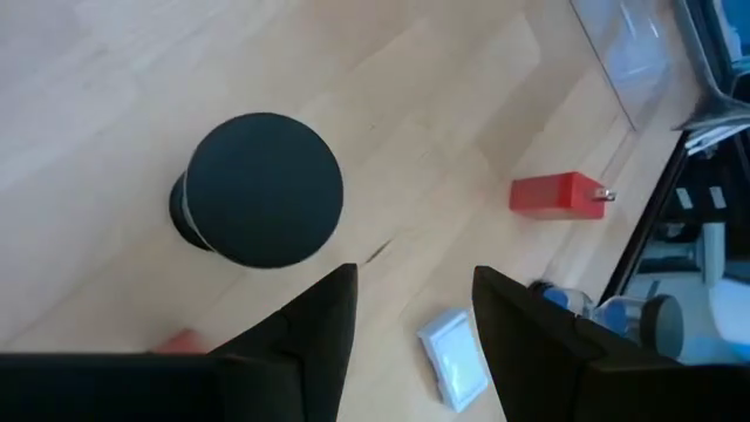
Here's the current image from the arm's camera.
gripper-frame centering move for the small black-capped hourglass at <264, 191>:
left 43 millimeters and up 24 millimeters
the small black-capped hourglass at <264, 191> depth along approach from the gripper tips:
9 millimeters
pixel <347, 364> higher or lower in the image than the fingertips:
lower
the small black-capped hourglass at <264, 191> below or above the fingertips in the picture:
above
